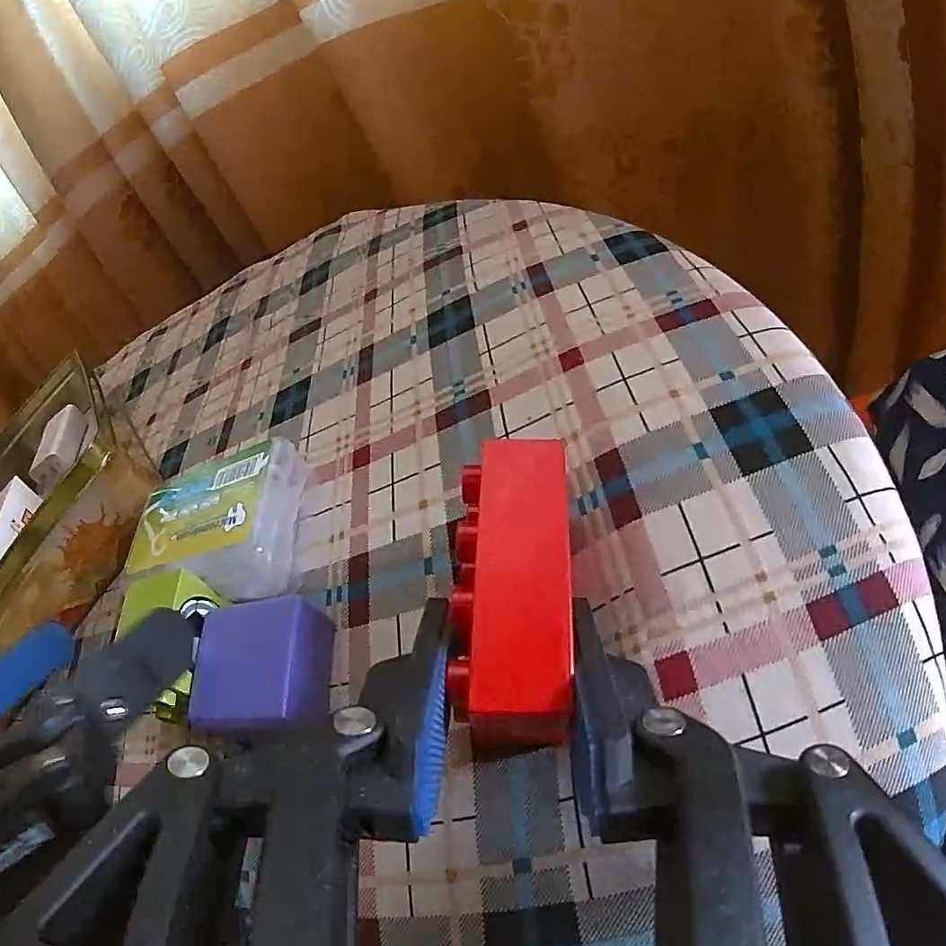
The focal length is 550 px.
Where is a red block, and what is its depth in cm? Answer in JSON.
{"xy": [513, 684], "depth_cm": 9.3}
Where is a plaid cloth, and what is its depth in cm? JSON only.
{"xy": [743, 542], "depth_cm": 11.9}
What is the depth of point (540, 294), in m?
0.207
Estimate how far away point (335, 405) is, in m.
0.222
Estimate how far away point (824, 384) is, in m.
0.136
